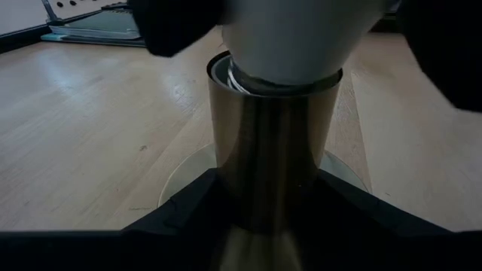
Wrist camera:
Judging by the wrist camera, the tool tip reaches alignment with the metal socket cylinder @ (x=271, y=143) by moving up.
